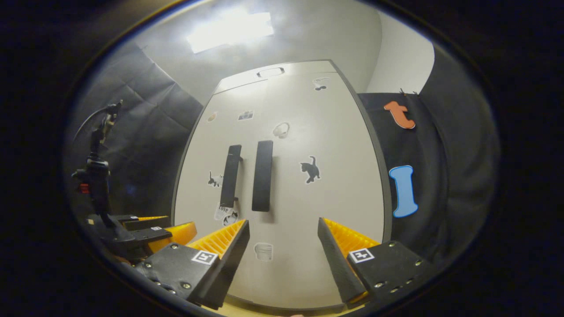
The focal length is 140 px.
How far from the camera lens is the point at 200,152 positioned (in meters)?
0.337

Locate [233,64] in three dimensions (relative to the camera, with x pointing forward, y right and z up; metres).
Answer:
(1.234, -0.594, 1.329)

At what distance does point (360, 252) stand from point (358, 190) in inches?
6.37

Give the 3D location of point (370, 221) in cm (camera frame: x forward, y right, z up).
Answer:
(17.8, 14.3, -11.0)

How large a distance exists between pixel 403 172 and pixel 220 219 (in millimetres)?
812

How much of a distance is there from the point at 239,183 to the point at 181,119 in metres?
0.857

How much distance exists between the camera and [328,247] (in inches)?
3.80

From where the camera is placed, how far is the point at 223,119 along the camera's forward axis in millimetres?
371

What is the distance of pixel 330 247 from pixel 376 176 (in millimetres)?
176

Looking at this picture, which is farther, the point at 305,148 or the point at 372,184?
the point at 305,148

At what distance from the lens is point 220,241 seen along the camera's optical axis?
0.300ft

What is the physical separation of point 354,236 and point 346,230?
0.047 ft

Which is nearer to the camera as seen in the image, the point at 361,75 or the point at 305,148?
the point at 305,148

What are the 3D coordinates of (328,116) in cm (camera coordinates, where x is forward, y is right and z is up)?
(28.5, 9.9, 11.3)

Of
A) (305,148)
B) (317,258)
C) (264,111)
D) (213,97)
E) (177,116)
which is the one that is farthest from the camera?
(177,116)

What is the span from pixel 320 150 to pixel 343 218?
0.143 metres

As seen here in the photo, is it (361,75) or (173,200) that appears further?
(361,75)

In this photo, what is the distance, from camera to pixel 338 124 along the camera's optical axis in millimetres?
270

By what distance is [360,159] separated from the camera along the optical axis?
22.7 centimetres

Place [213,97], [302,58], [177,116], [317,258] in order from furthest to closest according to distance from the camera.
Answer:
[302,58] → [177,116] → [213,97] → [317,258]

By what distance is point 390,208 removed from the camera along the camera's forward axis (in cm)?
17.5

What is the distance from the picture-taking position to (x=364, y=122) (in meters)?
0.256

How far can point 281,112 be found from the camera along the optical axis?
1.058 feet
